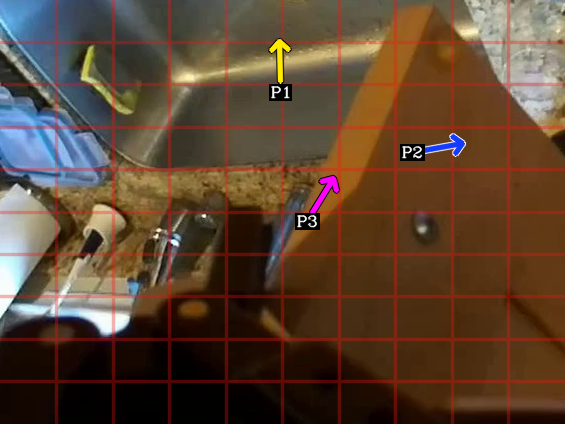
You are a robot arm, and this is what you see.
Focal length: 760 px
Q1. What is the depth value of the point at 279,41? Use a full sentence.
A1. The depth at the point at 279,41 is 1.35 metres.

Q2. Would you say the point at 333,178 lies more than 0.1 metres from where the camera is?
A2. yes

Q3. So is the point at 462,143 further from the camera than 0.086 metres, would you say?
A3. yes

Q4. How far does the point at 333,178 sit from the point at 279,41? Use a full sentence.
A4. Measured point to point, the point at 279,41 and the point at 333,178 are 1.21 metres apart.

